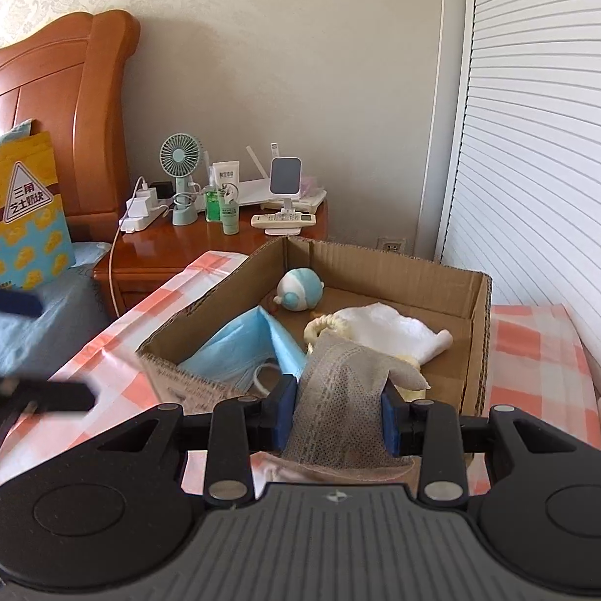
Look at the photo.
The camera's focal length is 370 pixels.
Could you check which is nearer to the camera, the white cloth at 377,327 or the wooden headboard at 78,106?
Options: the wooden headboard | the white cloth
the white cloth
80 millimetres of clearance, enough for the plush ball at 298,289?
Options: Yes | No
Yes
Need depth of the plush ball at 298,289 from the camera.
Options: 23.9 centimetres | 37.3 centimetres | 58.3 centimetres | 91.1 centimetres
37.3 centimetres
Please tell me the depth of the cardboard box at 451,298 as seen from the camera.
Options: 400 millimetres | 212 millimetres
400 millimetres
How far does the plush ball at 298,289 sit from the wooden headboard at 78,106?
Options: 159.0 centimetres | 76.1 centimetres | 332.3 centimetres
76.1 centimetres
